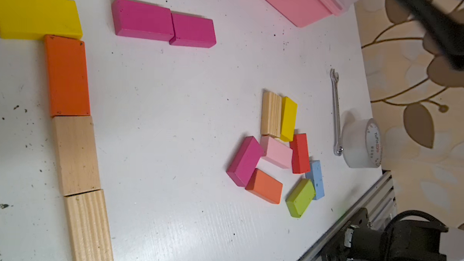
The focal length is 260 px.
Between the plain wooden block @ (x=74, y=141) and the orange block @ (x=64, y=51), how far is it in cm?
6.9
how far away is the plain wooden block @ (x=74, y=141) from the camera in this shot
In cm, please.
20.9
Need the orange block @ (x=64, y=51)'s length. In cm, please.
6.0
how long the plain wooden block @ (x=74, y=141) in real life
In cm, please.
5.9
